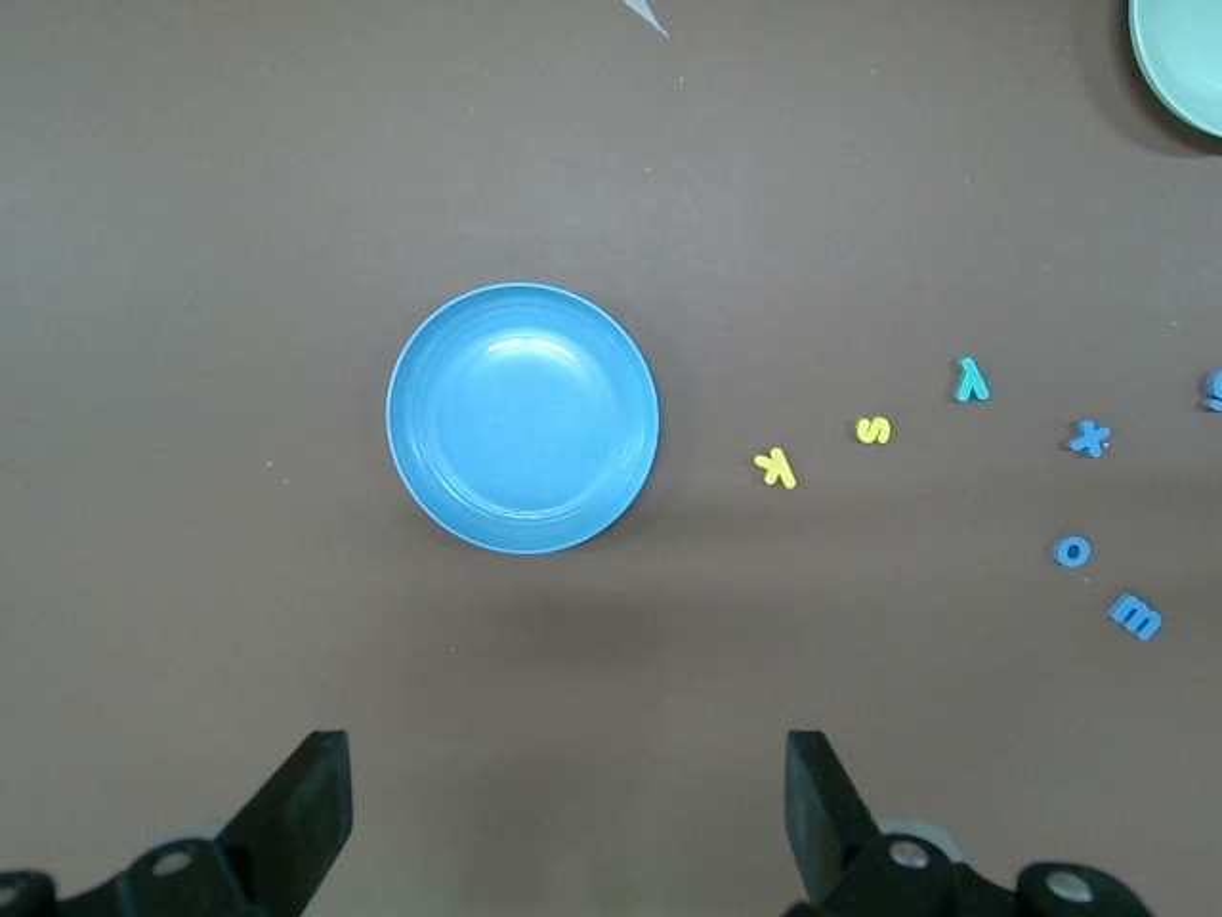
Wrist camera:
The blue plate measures 198 mm across.
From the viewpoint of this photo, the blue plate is 553 mm away.
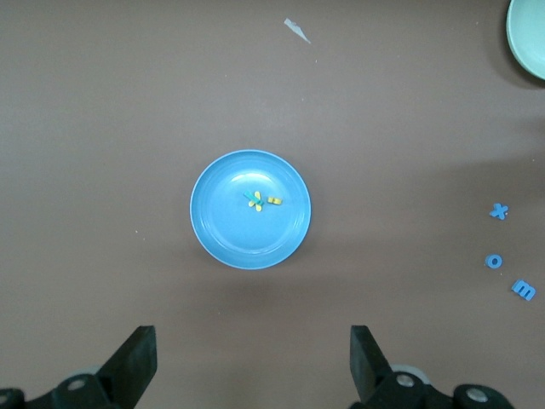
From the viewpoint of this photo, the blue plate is 561 mm away.
